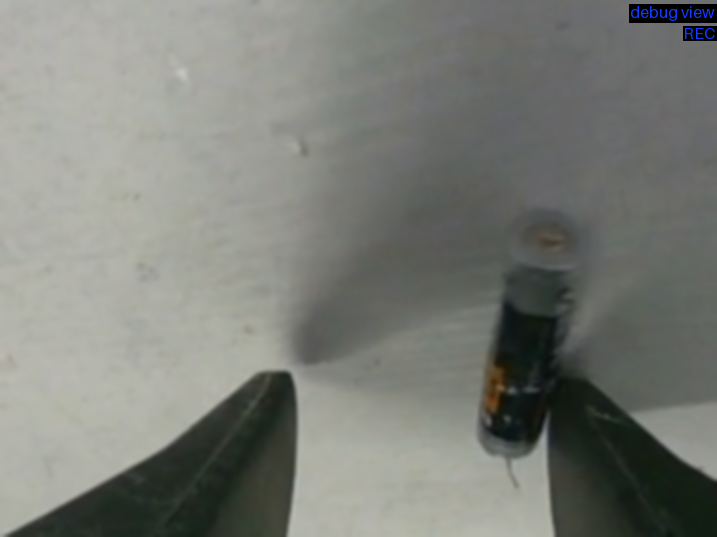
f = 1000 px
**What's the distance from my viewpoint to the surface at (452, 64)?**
0.110 m, roughly.

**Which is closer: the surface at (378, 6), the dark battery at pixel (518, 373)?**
Closer: the surface at (378, 6)

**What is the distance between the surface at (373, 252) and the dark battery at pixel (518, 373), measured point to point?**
About 0.027 m, straight-line.

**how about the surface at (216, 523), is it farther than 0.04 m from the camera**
yes

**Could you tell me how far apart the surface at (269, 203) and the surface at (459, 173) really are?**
Close to 0.027 m.

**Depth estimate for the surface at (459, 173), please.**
It's about 0.121 m away.

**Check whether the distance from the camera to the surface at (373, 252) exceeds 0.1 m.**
yes

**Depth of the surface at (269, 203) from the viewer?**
It's about 0.133 m away.

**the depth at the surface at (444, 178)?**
It's 0.122 m away.

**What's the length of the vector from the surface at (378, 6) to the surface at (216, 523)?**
I get 0.055 m.

